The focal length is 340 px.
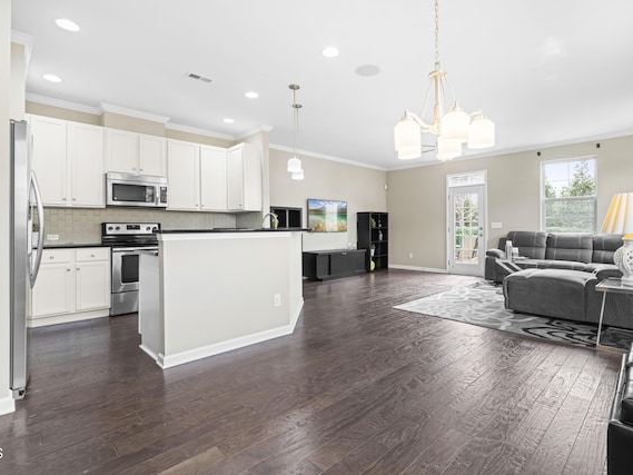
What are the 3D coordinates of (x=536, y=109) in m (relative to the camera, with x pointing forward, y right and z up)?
(4.92, 3.25, 1.88)

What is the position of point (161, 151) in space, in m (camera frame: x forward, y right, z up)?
(5.10, -2.30, 1.28)

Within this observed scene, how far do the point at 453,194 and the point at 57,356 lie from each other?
8011mm

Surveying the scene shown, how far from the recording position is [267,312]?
3416 millimetres

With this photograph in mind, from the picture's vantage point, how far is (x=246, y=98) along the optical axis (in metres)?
4.54

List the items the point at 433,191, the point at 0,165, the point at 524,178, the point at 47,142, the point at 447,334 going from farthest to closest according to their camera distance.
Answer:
the point at 433,191 → the point at 524,178 → the point at 47,142 → the point at 447,334 → the point at 0,165

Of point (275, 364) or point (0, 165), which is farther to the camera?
point (275, 364)

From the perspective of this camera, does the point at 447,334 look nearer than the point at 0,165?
No

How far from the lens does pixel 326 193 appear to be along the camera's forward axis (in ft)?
26.3

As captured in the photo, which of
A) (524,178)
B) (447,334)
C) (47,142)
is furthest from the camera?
(524,178)

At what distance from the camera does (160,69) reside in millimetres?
3736

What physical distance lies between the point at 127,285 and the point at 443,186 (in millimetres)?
7116

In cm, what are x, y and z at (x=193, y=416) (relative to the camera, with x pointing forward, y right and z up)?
(202, -73, -106)

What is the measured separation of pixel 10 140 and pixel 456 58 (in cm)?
380

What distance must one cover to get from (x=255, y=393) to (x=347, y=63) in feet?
10.6

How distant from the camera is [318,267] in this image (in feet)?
23.3

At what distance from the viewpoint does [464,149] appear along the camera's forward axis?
726 centimetres

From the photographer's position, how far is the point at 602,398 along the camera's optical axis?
7.00 feet

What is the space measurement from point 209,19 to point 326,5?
99cm

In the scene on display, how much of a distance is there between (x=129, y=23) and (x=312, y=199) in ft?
16.6

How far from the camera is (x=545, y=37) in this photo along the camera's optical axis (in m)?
3.04

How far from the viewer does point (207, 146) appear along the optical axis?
18.6ft

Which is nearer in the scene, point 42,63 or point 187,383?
point 187,383
